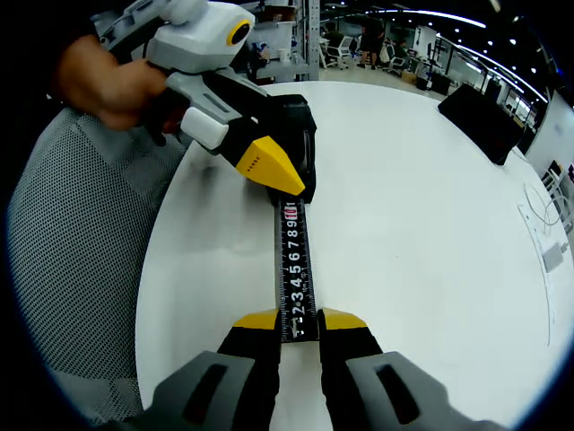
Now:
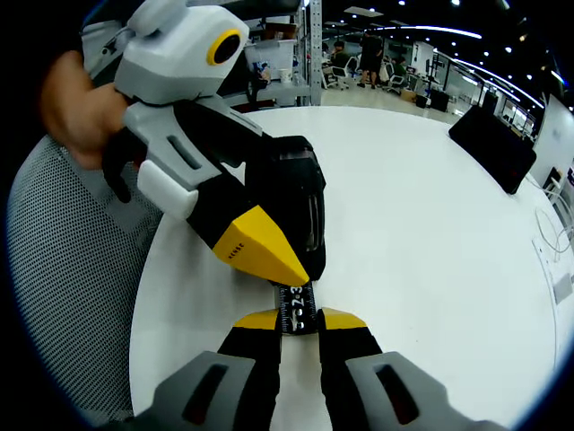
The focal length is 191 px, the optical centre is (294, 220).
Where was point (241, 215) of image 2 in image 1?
[258, 138]
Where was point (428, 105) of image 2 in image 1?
[428, 88]
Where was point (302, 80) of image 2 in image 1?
[301, 59]
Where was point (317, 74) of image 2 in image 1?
[315, 54]
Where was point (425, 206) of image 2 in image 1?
[409, 162]
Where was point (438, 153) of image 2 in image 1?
[426, 124]
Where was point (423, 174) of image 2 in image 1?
[409, 138]
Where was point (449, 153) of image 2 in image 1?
[439, 126]
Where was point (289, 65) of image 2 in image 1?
[288, 45]
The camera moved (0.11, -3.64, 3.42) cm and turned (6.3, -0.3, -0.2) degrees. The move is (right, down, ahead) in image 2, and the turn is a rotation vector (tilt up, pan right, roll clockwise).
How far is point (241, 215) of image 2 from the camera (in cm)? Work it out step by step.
In image 1: (258, 138)
Lens distortion: too large to triangulate
Depth: about 8.6 cm
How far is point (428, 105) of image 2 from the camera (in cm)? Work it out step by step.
In image 1: (428, 88)
Lens distortion: too large to triangulate
Depth: about 296.8 cm
